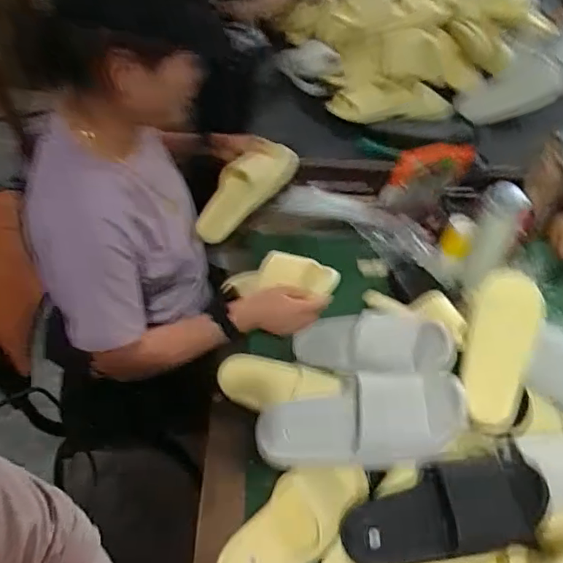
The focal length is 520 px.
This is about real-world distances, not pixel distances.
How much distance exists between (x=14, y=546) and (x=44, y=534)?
2.7cm

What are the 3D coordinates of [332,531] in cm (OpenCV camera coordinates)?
(6.6, 32.4, 67.1)

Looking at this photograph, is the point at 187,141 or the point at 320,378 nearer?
the point at 320,378

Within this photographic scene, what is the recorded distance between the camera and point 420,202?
1.189m

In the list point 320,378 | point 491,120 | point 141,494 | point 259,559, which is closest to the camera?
point 259,559

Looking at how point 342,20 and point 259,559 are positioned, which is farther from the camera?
point 342,20

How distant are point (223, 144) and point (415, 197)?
453 mm

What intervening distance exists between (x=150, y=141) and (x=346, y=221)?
19.25 inches

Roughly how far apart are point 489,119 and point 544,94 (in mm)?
139

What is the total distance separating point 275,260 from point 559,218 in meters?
0.629

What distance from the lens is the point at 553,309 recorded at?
3.133 feet

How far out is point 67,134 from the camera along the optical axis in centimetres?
76.6

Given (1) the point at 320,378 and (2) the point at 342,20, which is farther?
(2) the point at 342,20

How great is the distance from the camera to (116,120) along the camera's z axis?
2.491 ft

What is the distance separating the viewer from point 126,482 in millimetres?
1150

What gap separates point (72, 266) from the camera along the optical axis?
893mm

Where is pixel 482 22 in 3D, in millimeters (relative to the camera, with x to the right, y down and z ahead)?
(531, -684, 1369)

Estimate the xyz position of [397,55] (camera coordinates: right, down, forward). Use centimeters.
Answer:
(28.3, -55.3, 126.8)

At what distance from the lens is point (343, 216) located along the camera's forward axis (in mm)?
1166

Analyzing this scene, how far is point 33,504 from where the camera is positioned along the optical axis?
371mm

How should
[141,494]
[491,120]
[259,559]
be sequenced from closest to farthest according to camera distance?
[259,559], [141,494], [491,120]

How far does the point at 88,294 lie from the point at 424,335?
57.3 centimetres

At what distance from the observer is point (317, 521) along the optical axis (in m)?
0.678
